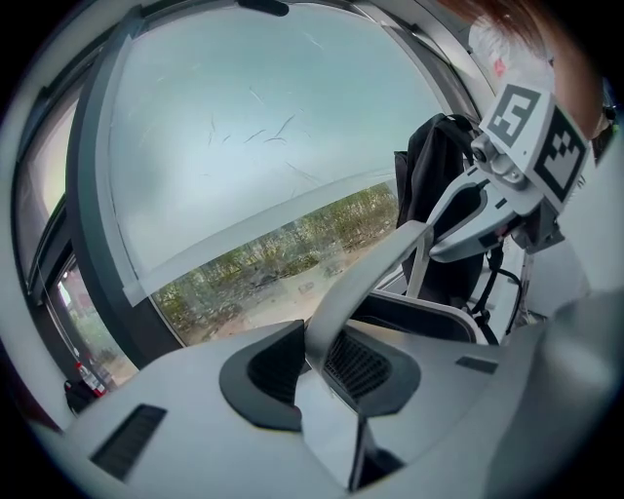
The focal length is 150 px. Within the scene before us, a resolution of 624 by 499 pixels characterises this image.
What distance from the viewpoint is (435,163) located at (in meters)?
0.199

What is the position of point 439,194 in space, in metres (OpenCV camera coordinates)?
(0.246, -0.105, 0.228)

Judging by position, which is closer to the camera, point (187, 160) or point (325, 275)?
point (187, 160)

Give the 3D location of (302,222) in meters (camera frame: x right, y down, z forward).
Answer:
(-0.028, -0.064, 0.371)

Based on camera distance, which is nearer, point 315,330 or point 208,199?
point 315,330

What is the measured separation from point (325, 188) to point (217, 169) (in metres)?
0.255

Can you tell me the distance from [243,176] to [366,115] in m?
0.427

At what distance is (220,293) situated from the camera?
0.329 m

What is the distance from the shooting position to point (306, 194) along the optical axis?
337mm

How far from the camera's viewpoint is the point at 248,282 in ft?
1.160

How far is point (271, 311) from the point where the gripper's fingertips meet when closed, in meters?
0.344

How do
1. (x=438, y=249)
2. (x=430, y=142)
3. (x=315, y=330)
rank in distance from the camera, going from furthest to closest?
(x=430, y=142) → (x=438, y=249) → (x=315, y=330)

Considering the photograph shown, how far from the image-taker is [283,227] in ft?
1.137

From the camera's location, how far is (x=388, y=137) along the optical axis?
15.64 inches

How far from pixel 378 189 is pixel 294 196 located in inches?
10.93

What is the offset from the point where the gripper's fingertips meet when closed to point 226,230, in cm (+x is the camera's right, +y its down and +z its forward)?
(-19.8, -9.1, 18.4)

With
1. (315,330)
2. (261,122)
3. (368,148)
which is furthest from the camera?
(368,148)

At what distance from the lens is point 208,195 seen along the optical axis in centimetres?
27.2

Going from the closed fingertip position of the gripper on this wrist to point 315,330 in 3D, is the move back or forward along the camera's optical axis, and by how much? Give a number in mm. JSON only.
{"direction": "back", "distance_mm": 19}

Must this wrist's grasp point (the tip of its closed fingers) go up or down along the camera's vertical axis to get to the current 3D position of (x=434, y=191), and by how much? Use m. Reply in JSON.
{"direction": "up", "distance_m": 0.161}

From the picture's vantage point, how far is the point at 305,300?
445 millimetres

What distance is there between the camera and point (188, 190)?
0.256m

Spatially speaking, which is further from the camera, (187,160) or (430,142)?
(187,160)

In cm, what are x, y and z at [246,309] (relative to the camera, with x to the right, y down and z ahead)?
(-18.3, 16.8, 36.2)

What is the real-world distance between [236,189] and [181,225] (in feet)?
0.487

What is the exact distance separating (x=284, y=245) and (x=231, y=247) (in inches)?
5.00

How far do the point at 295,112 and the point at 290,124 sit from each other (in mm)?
45
